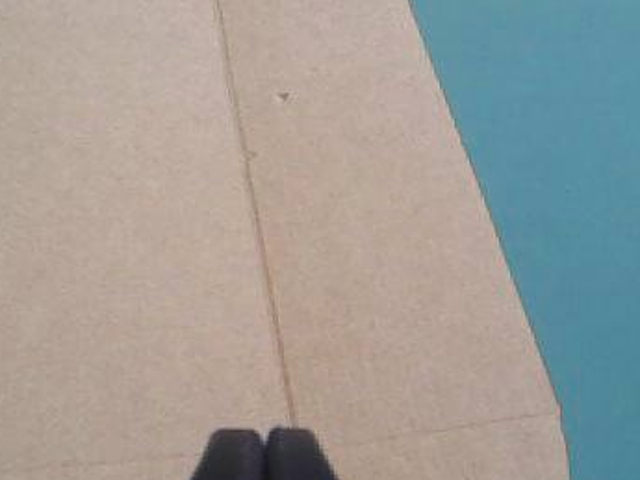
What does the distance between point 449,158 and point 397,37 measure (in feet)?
0.262

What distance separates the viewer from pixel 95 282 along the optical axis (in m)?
0.357

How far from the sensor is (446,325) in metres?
0.368

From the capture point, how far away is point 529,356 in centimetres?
36.0

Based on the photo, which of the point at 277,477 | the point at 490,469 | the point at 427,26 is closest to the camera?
the point at 277,477

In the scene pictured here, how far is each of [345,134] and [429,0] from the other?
0.102 meters

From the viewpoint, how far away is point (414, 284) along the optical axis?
0.379 meters

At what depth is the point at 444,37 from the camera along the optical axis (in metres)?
0.463

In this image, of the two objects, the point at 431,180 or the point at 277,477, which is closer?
the point at 277,477

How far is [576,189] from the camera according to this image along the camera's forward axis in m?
0.409

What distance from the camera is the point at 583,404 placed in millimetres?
350

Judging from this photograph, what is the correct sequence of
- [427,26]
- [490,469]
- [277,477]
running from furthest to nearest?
[427,26]
[490,469]
[277,477]

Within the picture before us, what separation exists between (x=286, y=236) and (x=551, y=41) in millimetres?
174

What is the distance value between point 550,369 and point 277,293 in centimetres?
11.0

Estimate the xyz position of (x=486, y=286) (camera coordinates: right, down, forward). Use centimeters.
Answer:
(6.8, 1.9, 37.9)

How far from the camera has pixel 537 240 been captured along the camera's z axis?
393 mm

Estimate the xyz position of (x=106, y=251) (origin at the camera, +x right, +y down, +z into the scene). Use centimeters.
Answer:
(-8.7, 0.4, 36.6)

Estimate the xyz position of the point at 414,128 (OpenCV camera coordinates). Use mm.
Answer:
(43, -51, 427)

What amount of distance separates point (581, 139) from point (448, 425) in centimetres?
15.6

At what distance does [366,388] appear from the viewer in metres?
0.351

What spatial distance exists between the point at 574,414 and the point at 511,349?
3.3cm
